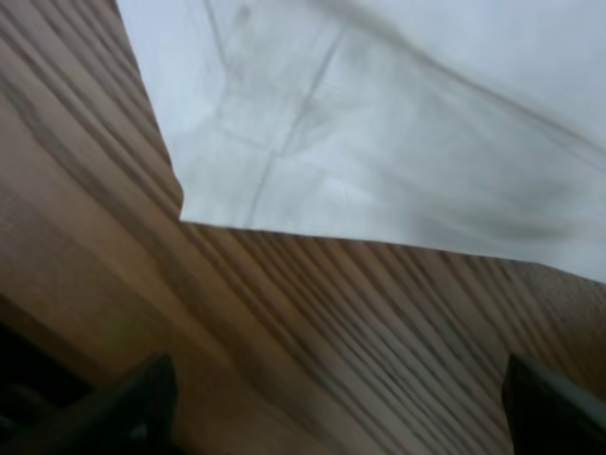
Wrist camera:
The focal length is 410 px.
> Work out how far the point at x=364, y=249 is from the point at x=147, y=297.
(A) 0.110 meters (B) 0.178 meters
(A)
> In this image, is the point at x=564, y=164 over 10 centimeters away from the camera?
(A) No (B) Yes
(B)
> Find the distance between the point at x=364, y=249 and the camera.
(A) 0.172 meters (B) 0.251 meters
(A)
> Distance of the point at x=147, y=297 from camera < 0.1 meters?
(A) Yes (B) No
(B)
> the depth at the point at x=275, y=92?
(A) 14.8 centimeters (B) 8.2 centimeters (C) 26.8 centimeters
(A)
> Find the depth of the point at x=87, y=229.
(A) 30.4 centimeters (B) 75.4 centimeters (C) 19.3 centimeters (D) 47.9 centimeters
(C)
